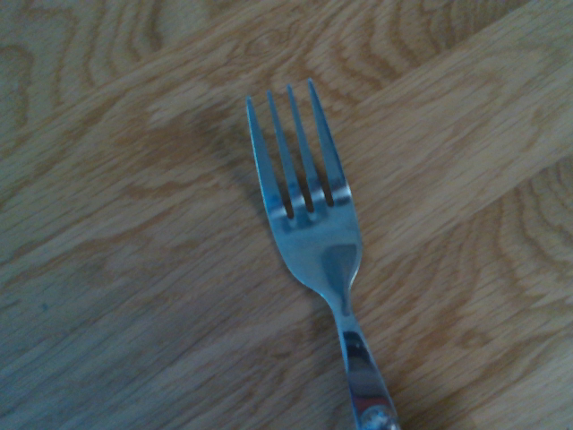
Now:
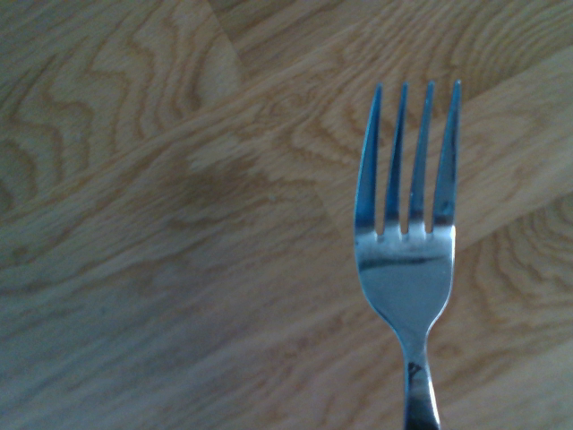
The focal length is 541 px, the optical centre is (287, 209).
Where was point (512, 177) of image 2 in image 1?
[533, 123]
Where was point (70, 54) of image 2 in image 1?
out of view
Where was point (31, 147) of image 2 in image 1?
out of view
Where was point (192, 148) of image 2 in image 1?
[152, 98]
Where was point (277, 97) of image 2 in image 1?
[252, 35]
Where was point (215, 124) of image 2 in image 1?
[179, 70]
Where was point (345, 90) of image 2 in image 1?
[333, 26]
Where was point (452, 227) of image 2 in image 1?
moved
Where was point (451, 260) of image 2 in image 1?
moved
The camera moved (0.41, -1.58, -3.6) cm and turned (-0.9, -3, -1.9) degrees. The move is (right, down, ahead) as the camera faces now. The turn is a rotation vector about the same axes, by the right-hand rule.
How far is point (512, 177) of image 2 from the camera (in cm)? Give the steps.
Match in image 1: (533, 123)
Lens distortion: small
Corrected for the turn = (533, 123) rotated by (0.9, 3, 1.9) degrees = (572, 121)
Shift in x = 572 − 512 = 60 px
Pixels from centre = 572 − 287 = 285 px
Depth = (focal length × move right − pixels from centre × move ahead) / shift = (541 × 0.41 − 285 × (-3.6)) / 60 = (221.81 − (-1026)) / 60 = 1247.81 / 60 = 20.8 cm
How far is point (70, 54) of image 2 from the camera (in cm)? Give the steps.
Match in image 1: out of view, so can't triangulate
Depth by eye ≈ 22.5 cm
